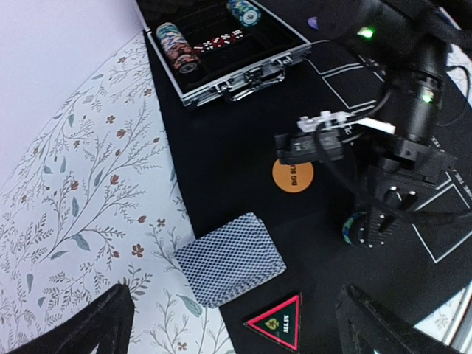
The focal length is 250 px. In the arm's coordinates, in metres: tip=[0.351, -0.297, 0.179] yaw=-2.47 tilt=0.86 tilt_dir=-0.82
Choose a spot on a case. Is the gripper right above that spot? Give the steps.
Case: pixel (234, 70)
Spot straight below the gripper: (249, 286)
Offset right in the picture ≈ -0.010 m
Offset up in the picture ≈ 0.259 m
Picture right, in the arm's axes = (cos(yaw), sin(yaw)) = (cos(-2.47), sin(-2.47)) = (-0.783, -0.622)
Picture up, in the arm's axes = (-sin(yaw), cos(yaw)) = (0.622, -0.783)
Move = offset right × picture right + offset up × picture up = -0.010 × (-0.783, -0.622) + 0.259 × (0.622, -0.783) = (0.169, -0.197) m
Target = tip + move = (0.351, -0.297) + (0.169, -0.197) = (0.520, -0.494) m
Distance to move = √(0.169² + (-0.197)²) = 0.260 m
Lined up (within 0.02 m)? 0.260 ≥ 0.02, so no
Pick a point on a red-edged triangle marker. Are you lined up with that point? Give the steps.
Red-edged triangle marker: pixel (279, 324)
Spot straight below the gripper: (249, 286)
Offset right in the picture ≈ 0.030 m
Offset up in the picture ≈ -0.042 m
Picture right, in the arm's axes = (cos(yaw), sin(yaw)) = (cos(-2.47), sin(-2.47)) = (-0.783, -0.622)
Picture up, in the arm's axes = (-sin(yaw), cos(yaw)) = (0.622, -0.783)
Move = offset right × picture right + offset up × picture up = 0.030 × (-0.783, -0.622) + (-0.042) × (0.622, -0.783) = (-0.050, 0.014) m
Target = tip + move = (0.351, -0.297) + (-0.050, 0.014) = (0.301, -0.283) m
Distance to move = √((-0.050)² + 0.014²) = 0.052 m
Lined up (within 0.02 m)? 0.052 ≥ 0.02, so no
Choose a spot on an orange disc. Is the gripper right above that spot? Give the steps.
Orange disc: pixel (292, 178)
Spot straight below the gripper: (249, 286)
Offset right in the picture ≈ 0.052 m
Offset up in the picture ≈ 0.118 m
Picture right, in the arm's axes = (cos(yaw), sin(yaw)) = (cos(-2.47), sin(-2.47)) = (-0.783, -0.622)
Picture up, in the arm's axes = (-sin(yaw), cos(yaw)) = (0.622, -0.783)
Move = offset right × picture right + offset up × picture up = 0.052 × (-0.783, -0.622) + 0.118 × (0.622, -0.783) = (0.033, -0.125) m
Target = tip + move = (0.351, -0.297) + (0.033, -0.125) = (0.384, -0.422) m
Distance to move = √(0.033² + (-0.125)²) = 0.129 m
Lined up (within 0.02 m)? 0.129 ≥ 0.02, so no
